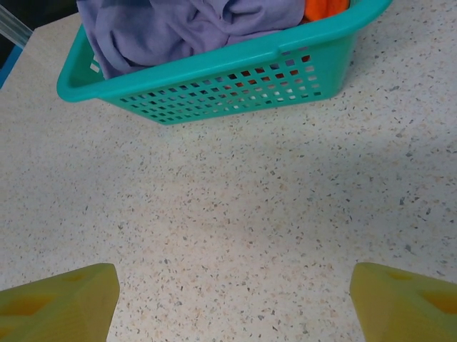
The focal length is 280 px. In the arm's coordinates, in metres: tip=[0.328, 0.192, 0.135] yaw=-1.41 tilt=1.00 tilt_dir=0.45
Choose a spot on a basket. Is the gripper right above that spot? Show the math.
Basket: at (235, 87)
Spot straight below the gripper: (304, 298)
Error right in the picture ≈ -0.023 m
Error up in the picture ≈ 0.149 m
Picture right, in the arm's axes = (cos(yaw), sin(yaw)) = (cos(-1.41), sin(-1.41)) = (0.160, -0.987)
Picture up, in the arm's axes = (-sin(yaw), cos(yaw)) = (0.987, 0.160)
Move = error right × picture right + error up × picture up = -0.023 × (0.160, -0.987) + 0.149 × (0.987, 0.160) = (0.143, 0.047) m
Goal = tip + move = (0.328, 0.192) + (0.143, 0.047) = (0.471, 0.239) m
Distance to move = √(0.143² + 0.047²) = 0.151 m
Lined up (within 0.02 m)? 0.151 ≥ 0.02, so no
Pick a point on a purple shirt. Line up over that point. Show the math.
Purple shirt: at (185, 26)
Spot straight below the gripper: (304, 298)
Error right in the picture ≈ -0.062 m
Error up in the picture ≈ 0.222 m
Picture right, in the arm's axes = (cos(yaw), sin(yaw)) = (cos(-1.41), sin(-1.41)) = (0.160, -0.987)
Picture up, in the arm's axes = (-sin(yaw), cos(yaw)) = (0.987, 0.160)
Move = error right × picture right + error up × picture up = -0.062 × (0.160, -0.987) + 0.222 × (0.987, 0.160) = (0.209, 0.097) m
Goal = tip + move = (0.328, 0.192) + (0.209, 0.097) = (0.537, 0.289) m
Distance to move = √(0.209² + 0.097²) = 0.230 m
Lined up before the move (within 0.02 m)? 0.230 ≥ 0.02, so no
